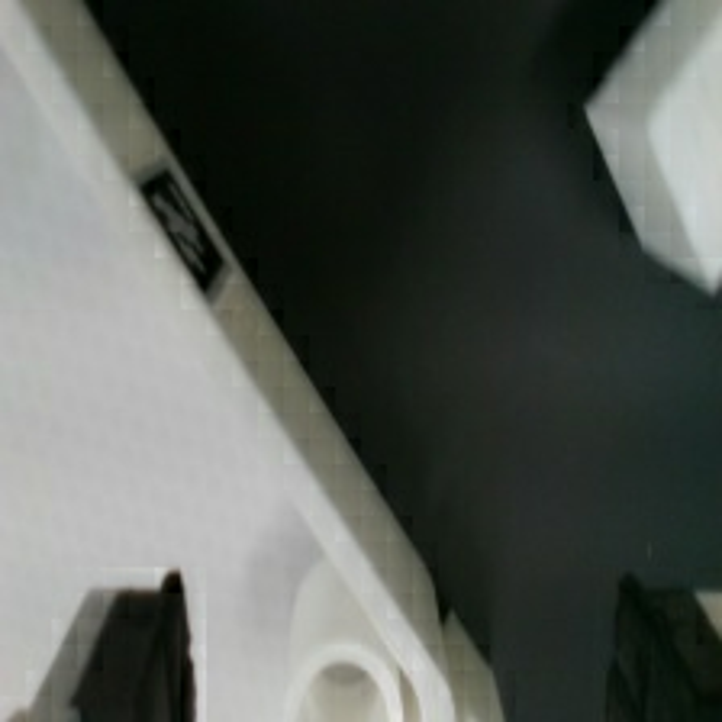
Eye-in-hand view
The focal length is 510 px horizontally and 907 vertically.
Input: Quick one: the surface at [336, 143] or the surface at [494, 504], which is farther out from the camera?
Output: The surface at [494, 504]
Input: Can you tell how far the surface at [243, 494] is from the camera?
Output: 15.6 cm
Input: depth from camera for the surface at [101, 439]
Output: 15.0 cm
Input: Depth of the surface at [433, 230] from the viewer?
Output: 14.6 cm
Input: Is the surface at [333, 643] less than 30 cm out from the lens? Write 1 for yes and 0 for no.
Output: 1
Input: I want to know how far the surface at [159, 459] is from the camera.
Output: 15.2 cm
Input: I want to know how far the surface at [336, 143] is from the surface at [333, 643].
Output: 7.7 cm
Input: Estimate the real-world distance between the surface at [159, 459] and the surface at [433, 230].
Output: 8.9 cm
